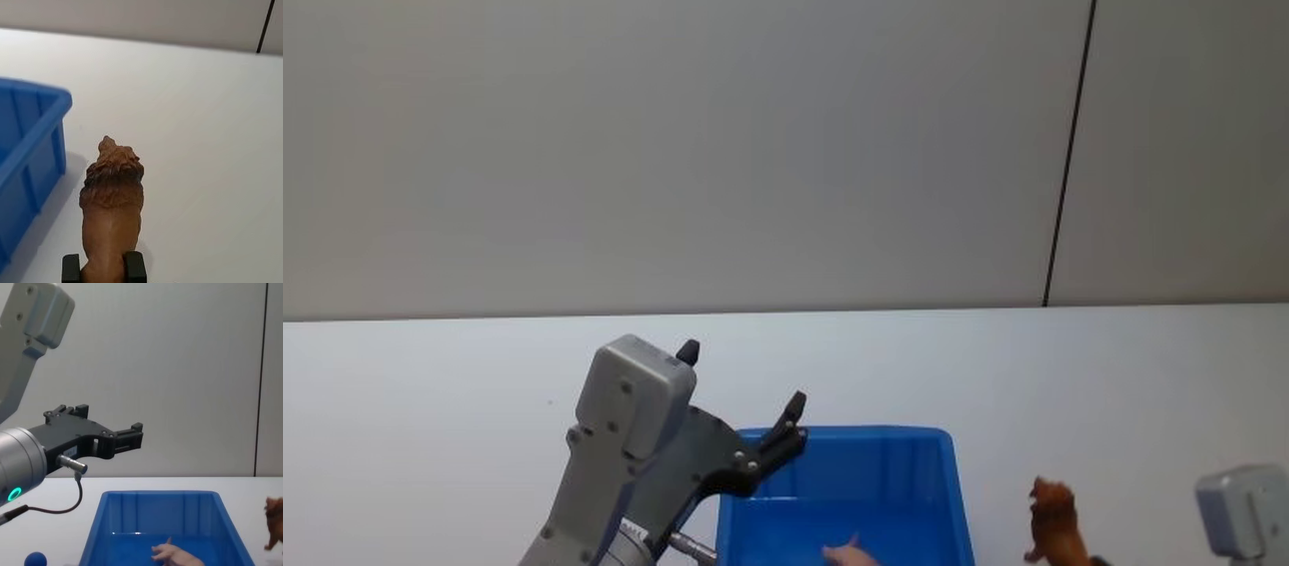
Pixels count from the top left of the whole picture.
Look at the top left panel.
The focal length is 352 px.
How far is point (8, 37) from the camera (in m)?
0.538
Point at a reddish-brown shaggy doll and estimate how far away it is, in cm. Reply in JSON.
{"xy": [110, 194], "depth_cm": 17.0}
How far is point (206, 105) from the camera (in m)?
0.382
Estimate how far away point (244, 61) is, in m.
0.452
